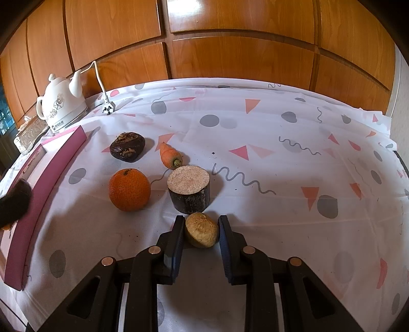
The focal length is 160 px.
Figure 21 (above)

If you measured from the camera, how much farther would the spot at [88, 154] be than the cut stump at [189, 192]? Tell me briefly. Estimated 3.3 in.
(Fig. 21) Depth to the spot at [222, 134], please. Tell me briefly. About 8.3 in from the camera.
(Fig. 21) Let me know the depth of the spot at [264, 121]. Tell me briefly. Maybe 8.9 in.
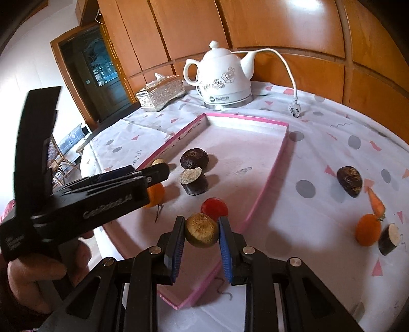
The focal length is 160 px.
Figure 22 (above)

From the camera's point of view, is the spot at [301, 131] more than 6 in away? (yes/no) yes
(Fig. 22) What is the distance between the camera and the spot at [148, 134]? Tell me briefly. Estimated at 16.2 in.
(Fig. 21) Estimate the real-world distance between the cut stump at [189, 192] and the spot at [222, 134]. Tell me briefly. approx 4.9 in
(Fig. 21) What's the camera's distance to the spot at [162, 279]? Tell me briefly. It's roughly 2.6 in from the lens.
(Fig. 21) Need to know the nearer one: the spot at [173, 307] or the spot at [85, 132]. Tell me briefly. That would be the spot at [173, 307].
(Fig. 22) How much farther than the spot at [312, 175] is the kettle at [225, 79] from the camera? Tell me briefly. Looks like 6.0 in.
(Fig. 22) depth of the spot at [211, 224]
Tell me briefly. About 4.2 in from the camera.
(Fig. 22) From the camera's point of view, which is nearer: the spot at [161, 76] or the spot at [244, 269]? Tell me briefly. The spot at [244, 269] sits closer.
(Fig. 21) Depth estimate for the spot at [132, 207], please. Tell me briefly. The camera is 4.9 in from the spot at [132, 207].
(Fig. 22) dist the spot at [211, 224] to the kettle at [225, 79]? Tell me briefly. It's about 14.5 in.
